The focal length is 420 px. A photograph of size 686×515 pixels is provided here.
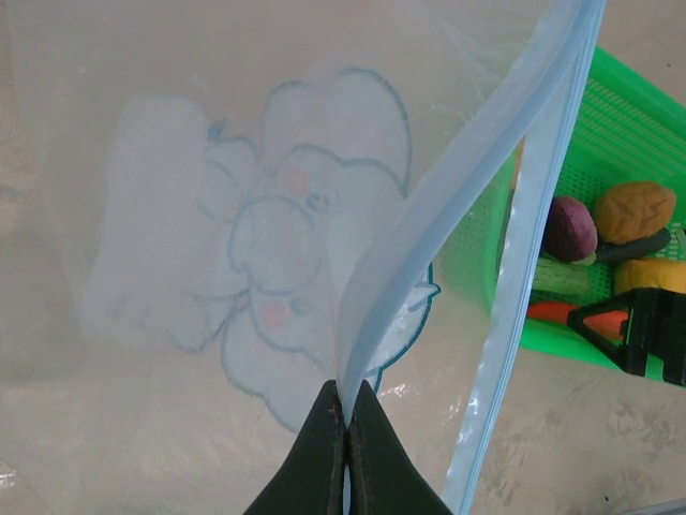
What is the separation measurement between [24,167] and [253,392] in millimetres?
225

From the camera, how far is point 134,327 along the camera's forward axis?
0.966ft

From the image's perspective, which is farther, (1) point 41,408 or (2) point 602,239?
(2) point 602,239

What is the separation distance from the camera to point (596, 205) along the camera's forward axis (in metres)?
0.441

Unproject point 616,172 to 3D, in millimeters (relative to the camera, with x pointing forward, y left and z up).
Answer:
(464, -312, 93)

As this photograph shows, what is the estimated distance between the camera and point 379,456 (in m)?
0.063

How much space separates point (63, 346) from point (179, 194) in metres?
0.129

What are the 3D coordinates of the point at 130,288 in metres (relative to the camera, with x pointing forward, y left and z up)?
(0.293, 0.147, -0.023)

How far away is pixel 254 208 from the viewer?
0.336m

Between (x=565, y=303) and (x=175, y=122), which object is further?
(x=565, y=303)

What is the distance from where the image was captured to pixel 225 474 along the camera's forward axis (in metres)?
0.314

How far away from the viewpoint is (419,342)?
386 mm

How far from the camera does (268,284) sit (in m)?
0.345

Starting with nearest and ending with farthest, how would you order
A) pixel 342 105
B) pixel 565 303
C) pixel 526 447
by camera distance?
pixel 342 105 < pixel 565 303 < pixel 526 447

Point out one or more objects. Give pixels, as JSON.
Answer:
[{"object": "zipper", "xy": [461, 193]}]

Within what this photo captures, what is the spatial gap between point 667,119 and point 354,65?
0.307 meters

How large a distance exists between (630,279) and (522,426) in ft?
0.637

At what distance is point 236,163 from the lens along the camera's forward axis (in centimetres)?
33.1
